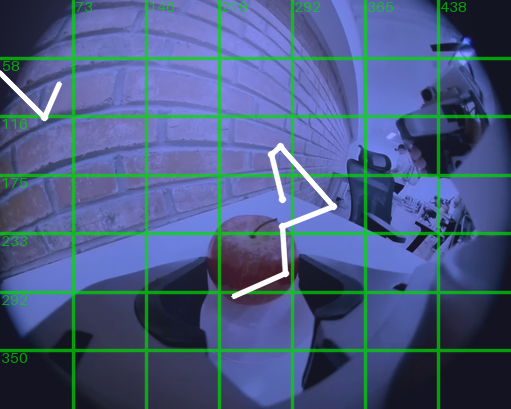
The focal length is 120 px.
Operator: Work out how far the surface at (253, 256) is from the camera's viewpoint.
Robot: 83 mm
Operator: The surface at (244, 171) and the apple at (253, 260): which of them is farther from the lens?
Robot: The surface at (244, 171)
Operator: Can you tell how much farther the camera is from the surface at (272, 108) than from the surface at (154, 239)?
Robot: 103 mm
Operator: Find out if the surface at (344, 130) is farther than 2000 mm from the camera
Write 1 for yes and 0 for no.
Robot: 0
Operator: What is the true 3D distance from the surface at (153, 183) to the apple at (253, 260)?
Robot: 173 mm
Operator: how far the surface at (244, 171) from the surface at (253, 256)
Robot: 218 mm
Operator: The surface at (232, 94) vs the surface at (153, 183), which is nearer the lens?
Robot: The surface at (153, 183)
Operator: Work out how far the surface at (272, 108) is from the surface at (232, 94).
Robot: 120 mm
